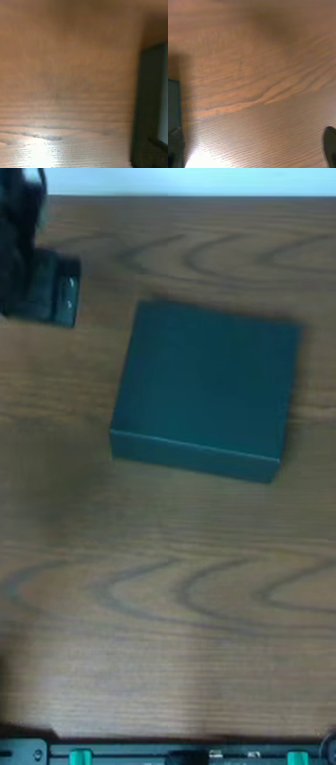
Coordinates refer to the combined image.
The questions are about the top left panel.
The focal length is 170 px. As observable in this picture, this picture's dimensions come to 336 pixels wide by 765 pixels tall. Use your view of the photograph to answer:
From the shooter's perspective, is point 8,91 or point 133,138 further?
point 133,138

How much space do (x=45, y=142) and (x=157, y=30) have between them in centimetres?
24.6

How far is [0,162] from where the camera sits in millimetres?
266

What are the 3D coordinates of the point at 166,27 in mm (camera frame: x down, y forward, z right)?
(-86, 277, 124)

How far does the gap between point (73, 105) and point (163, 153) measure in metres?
0.197

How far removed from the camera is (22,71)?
26.1cm

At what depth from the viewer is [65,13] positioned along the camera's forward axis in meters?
0.262

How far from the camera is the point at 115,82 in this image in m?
0.275

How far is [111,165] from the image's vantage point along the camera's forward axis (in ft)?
0.928

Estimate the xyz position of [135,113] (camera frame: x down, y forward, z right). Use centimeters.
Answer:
(4.6, 28.0, 7.8)

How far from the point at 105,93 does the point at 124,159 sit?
0.112m

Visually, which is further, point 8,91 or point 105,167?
point 105,167

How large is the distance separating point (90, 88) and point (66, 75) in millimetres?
43

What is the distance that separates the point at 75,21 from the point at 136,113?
171 millimetres

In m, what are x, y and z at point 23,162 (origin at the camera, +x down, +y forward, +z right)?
(0.130, 0.270, -0.099)

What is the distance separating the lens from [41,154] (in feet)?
0.890

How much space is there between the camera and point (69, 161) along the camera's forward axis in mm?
276

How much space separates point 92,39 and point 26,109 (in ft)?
0.500

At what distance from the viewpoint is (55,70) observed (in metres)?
0.265

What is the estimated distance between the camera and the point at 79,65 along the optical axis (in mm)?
268
